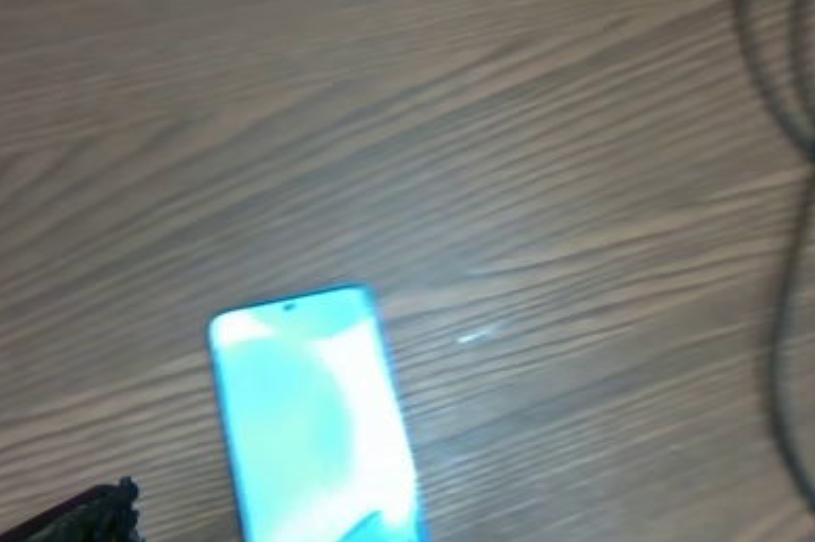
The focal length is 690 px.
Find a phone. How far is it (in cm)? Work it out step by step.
Pixel: (320, 449)
Endpoints: (235, 493), (412, 459)
Size in the image = sqrt((412 - 235)**2 + (493 - 459)**2) = 180 px
Physical size ~ 7.7 cm
Depth = focal length * physical size / size in the image = 690 * 7.7 / 180 = 29.5 cm
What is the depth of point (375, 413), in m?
0.314
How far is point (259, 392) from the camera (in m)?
0.308
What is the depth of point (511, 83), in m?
0.381
